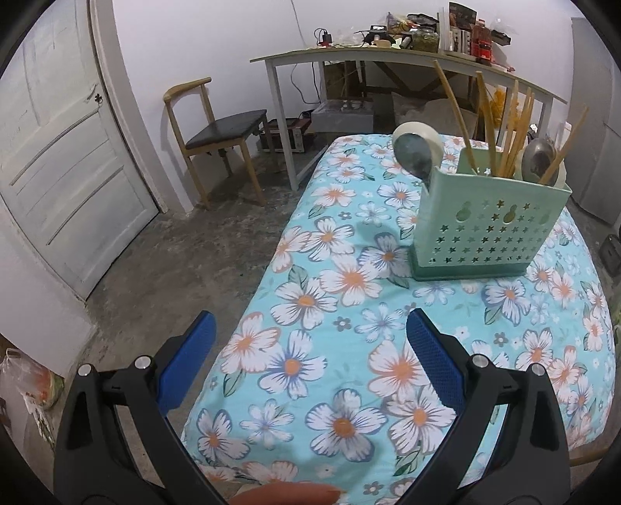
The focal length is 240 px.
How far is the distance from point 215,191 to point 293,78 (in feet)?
3.597

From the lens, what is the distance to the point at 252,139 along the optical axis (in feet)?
5.203

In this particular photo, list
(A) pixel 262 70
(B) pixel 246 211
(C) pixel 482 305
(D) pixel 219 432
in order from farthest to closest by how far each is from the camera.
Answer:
(A) pixel 262 70, (B) pixel 246 211, (C) pixel 482 305, (D) pixel 219 432

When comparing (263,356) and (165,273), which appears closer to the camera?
(263,356)

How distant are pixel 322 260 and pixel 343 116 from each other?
92.4cm

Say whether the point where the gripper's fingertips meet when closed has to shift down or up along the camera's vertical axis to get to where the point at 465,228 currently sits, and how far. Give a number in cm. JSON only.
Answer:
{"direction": "up", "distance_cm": 5.3}

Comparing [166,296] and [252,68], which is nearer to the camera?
[166,296]

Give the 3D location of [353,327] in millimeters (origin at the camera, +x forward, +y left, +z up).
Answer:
(228, -42, -80)

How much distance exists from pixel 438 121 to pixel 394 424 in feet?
4.493

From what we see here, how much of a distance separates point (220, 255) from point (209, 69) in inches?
43.04

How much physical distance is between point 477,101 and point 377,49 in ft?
4.007

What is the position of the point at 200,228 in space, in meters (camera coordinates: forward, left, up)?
(1.157, 0.586, 0.096)

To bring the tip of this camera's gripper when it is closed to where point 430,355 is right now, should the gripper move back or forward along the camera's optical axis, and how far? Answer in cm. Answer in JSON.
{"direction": "back", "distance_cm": 4.7}

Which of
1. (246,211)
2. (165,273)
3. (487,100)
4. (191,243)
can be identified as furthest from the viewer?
(246,211)

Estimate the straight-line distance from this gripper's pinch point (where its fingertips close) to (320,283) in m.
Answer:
0.136

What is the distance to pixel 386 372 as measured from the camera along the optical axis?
192 mm

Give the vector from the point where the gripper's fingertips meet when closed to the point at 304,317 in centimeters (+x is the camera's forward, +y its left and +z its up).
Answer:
(11.0, 0.7, -3.8)

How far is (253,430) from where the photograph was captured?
0.164 m

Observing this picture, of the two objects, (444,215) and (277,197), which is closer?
(444,215)

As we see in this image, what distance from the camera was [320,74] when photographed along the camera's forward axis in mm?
1166

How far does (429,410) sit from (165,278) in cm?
112.1

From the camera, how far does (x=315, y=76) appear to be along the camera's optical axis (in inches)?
51.67

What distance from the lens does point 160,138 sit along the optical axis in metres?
0.941

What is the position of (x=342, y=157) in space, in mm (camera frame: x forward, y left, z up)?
(457, -61, 181)

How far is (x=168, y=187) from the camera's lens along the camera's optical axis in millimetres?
1142

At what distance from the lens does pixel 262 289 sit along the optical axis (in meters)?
0.281

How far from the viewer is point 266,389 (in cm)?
19.2
